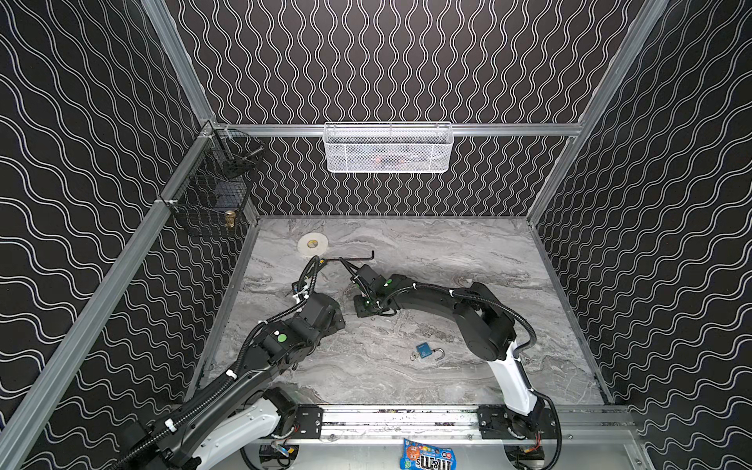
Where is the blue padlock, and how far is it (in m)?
(424, 350), 0.874 m
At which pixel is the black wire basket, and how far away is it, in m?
(210, 196), 0.956 m
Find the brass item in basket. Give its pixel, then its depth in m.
(230, 216), 0.827 m
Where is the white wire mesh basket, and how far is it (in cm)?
(385, 147), 61.5 cm
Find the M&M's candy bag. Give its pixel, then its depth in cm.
(415, 455), 70.1 cm
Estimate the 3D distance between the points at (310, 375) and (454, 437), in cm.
41.9
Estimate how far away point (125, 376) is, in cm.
64.2
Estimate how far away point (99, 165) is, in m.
0.562
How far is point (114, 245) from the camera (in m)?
0.612
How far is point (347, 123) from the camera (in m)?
0.963
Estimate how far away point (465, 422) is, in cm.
76.6
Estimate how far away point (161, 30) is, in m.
0.727
